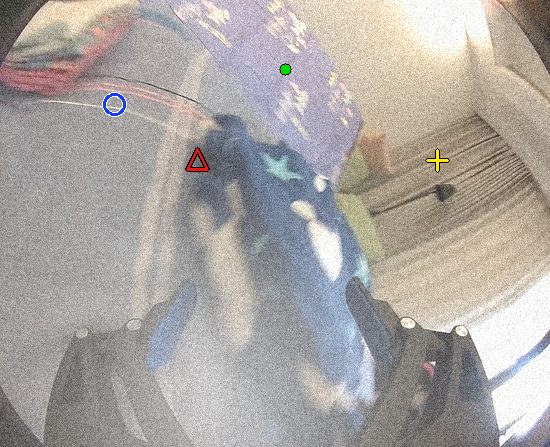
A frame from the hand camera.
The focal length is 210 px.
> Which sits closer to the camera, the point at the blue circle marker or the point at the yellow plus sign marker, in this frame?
The point at the blue circle marker
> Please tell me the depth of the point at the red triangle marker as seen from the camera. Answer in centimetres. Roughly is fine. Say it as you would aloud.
Fifteen centimetres
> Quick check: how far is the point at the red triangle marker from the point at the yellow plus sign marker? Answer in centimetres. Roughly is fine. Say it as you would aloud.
One hundred ninety-one centimetres
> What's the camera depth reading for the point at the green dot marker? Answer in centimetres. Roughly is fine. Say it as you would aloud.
Seventy-eight centimetres
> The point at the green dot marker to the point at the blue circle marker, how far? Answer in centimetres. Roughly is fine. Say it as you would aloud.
Ninety-three centimetres
